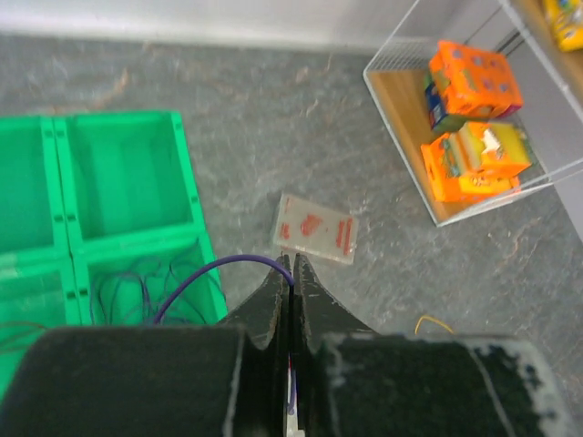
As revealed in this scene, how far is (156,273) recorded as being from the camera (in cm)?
37.8

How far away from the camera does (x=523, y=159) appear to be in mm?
540

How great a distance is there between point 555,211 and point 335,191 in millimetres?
473

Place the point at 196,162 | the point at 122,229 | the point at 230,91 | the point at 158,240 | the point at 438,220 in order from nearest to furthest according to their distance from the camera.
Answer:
1. the point at 158,240
2. the point at 122,229
3. the point at 196,162
4. the point at 230,91
5. the point at 438,220

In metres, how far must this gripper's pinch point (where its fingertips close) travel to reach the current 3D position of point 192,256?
0.236

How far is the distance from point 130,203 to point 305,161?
243 mm

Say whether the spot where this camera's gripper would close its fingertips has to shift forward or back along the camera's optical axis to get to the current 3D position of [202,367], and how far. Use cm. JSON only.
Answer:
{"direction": "back", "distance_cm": 11.8}

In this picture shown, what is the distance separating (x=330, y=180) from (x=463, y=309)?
27.6 centimetres

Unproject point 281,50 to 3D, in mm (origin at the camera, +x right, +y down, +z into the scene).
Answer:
(-25, -280, 588)

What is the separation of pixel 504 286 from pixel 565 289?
14.3 cm

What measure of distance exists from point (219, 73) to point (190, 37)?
0.072 metres

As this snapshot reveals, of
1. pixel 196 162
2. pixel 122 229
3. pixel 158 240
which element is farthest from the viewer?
pixel 196 162

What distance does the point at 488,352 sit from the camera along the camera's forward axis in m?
0.032

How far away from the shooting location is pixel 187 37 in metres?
0.532

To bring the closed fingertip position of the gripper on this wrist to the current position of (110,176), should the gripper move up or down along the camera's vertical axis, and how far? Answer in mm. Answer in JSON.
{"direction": "up", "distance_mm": 71}

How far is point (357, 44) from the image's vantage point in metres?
0.662

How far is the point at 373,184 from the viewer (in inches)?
21.77

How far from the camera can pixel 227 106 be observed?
0.513 m

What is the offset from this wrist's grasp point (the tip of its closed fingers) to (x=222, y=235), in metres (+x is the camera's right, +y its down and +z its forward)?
(-0.090, 0.000, 0.294)

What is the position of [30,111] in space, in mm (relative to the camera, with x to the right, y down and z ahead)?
(-315, -127, 417)

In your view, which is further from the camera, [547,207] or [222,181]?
[547,207]

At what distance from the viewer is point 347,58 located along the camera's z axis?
63.6 cm

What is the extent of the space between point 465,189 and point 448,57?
20.2 cm

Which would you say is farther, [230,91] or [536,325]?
[536,325]

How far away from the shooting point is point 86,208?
1.187ft

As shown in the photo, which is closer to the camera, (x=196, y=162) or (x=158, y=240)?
(x=158, y=240)

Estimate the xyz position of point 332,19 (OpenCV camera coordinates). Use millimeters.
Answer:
(59, -341, 605)
